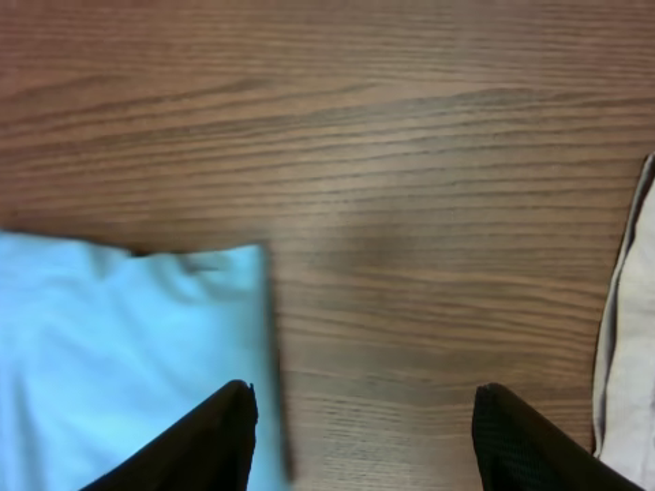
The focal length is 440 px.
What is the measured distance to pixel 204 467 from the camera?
7.0 centimetres

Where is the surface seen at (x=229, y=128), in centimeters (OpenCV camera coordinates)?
(-6.3, -7.6, 29.4)

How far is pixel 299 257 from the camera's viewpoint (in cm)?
29.5

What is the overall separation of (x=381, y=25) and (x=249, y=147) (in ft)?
0.380

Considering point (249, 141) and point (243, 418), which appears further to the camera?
point (249, 141)

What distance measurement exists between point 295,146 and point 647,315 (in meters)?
0.247

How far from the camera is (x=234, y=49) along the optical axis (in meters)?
0.290

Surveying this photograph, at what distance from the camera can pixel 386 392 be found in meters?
0.296

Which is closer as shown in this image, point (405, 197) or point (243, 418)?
point (243, 418)

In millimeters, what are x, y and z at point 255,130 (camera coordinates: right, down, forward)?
(-46, -75, 292)

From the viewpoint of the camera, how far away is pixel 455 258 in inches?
11.20

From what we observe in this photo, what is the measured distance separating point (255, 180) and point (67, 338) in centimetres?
15.4

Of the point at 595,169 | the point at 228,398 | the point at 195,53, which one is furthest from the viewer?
the point at 195,53

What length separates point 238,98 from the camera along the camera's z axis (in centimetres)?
29.2

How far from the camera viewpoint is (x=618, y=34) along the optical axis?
0.864 ft

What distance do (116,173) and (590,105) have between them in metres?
0.312

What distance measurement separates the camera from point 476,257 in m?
0.283
